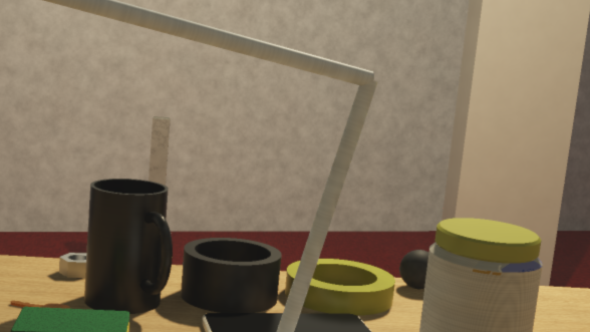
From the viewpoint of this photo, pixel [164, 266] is 31 inches away.
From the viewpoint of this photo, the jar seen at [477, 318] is 25 inches away.
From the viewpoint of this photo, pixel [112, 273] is 31 inches away.
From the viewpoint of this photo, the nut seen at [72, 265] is 35 inches away.
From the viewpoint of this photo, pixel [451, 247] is 25 inches away.
